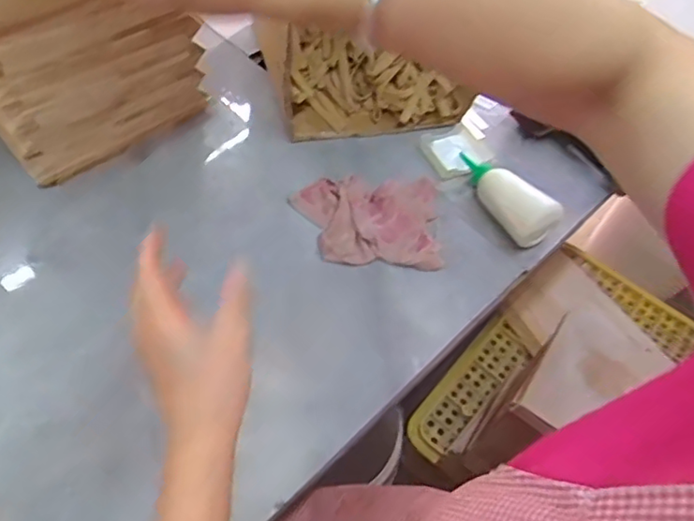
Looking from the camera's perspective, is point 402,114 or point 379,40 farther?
point 402,114

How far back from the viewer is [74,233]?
667mm

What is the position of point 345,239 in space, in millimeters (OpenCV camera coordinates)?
(-3, -25, 693)

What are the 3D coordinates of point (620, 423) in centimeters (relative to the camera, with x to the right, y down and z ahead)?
(12.5, 7.5, 28.2)

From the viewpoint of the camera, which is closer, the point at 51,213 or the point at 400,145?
the point at 51,213

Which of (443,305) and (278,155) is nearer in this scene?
(443,305)

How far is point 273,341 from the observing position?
62.3 cm

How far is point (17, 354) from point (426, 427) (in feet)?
2.133

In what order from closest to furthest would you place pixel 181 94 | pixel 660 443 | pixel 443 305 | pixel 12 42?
1. pixel 660 443
2. pixel 12 42
3. pixel 443 305
4. pixel 181 94

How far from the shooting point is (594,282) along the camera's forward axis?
3.944 ft

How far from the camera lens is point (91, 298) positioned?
623 millimetres

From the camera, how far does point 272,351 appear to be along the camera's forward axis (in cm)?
61.8

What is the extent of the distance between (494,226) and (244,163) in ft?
1.065

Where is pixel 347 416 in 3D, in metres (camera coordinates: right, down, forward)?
(0.000, 0.157, 0.599)

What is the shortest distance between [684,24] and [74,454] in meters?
1.495

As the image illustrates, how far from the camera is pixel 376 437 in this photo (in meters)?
0.879

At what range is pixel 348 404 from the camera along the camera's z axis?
605 millimetres

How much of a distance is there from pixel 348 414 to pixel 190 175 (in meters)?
0.352

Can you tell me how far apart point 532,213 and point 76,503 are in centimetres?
57.3

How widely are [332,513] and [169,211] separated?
38.8 cm

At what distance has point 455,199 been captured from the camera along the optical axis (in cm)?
77.0

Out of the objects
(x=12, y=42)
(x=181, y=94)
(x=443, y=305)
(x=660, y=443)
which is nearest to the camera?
(x=660, y=443)

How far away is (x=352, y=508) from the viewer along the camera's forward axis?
24.94 inches
